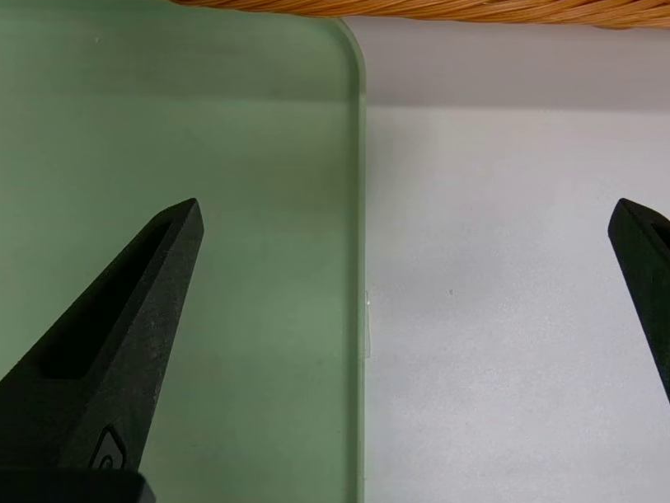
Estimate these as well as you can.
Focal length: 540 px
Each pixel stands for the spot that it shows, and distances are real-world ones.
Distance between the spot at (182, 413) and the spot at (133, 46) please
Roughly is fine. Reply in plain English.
The distance is about 167 mm.
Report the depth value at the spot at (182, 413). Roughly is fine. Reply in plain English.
It's roughly 245 mm from the lens.
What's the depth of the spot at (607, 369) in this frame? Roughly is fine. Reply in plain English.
Close to 253 mm.
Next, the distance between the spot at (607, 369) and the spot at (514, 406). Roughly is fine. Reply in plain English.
Roughly 49 mm.
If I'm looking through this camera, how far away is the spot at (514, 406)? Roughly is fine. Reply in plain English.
Estimated at 251 mm.
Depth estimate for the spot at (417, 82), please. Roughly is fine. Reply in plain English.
It's roughly 251 mm from the lens.
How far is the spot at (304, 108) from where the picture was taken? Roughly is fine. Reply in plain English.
Close to 246 mm.
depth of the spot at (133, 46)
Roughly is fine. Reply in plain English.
About 243 mm.
